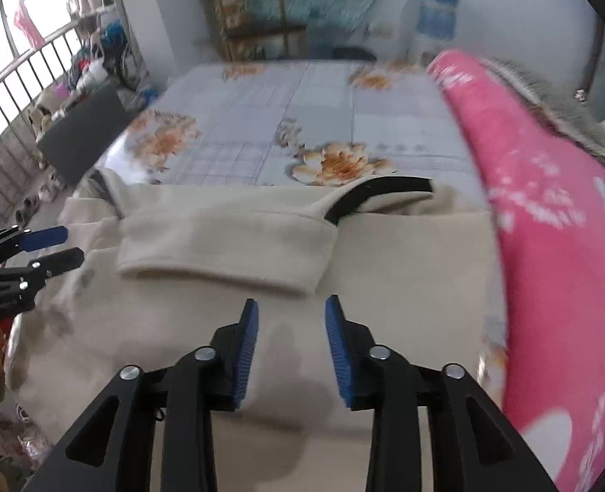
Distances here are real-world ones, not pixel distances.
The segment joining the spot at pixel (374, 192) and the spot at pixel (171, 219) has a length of 7.1 in.
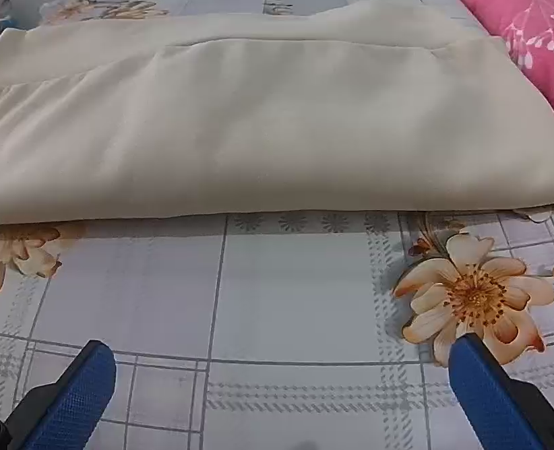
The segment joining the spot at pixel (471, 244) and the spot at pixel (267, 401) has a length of 5.7 in.
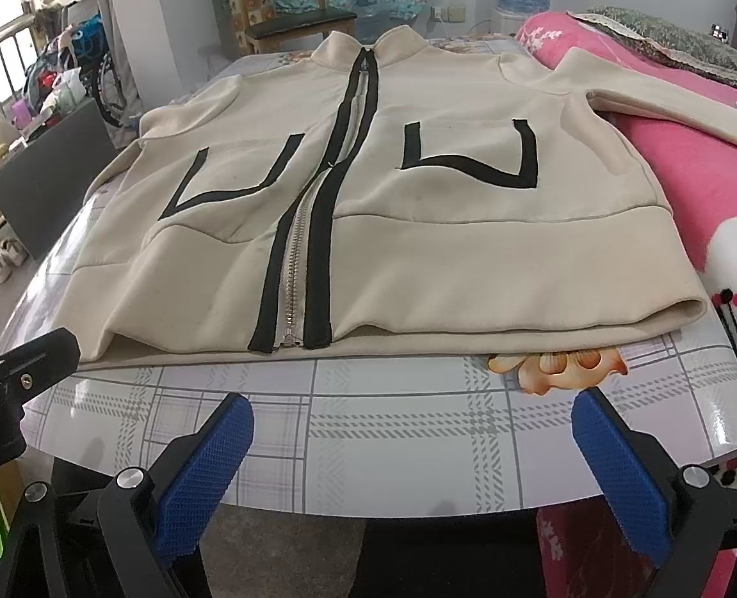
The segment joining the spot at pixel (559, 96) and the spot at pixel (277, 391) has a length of 16.0 in.
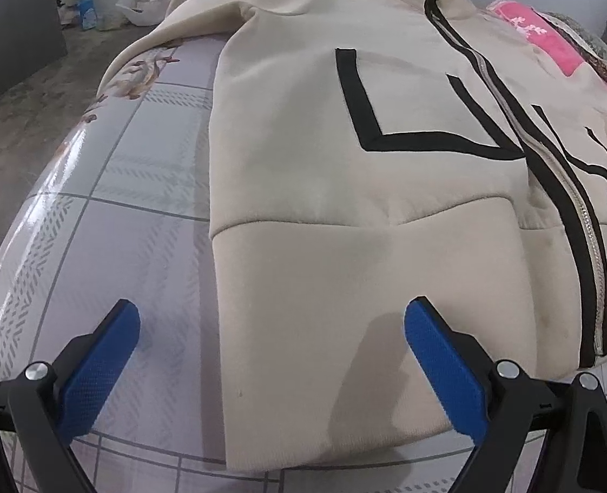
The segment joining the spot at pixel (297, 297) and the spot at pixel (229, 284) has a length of 1.0 in.
